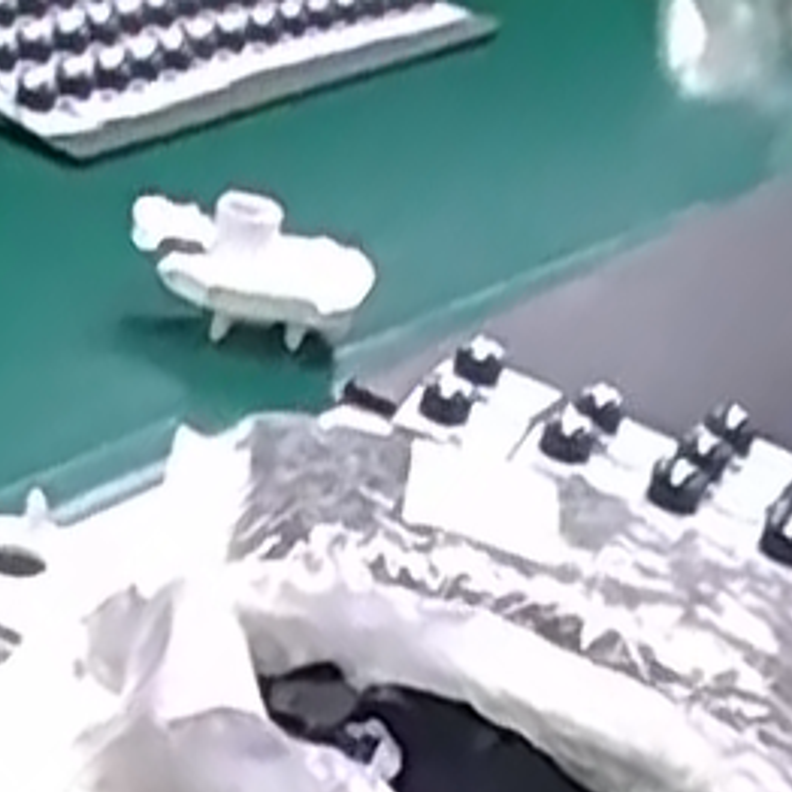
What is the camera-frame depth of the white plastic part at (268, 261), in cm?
88.0
